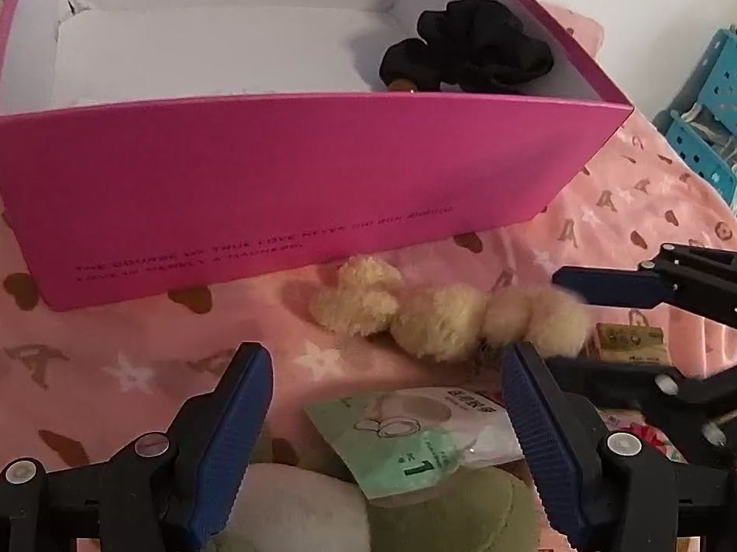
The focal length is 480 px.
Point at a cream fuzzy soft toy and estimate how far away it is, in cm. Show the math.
Position in the image: (448, 316)
Endpoints: (444, 360), (456, 284)
Span in the image = √((456 - 444)² + (360 - 284)²) = 77 px
Physical span ≈ 3.1 cm
Distance from the camera = focal length × physical span / span in the image = 480 × 3.1 / 77 = 19.3 cm
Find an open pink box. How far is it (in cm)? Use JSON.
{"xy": [307, 165], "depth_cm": 16.0}
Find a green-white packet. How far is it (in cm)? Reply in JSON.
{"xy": [431, 435], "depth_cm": 13.7}
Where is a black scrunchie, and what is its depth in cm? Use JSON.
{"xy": [466, 47], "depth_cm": 28.2}
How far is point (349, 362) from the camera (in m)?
0.20
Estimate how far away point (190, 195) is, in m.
0.14
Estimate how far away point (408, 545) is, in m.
0.11
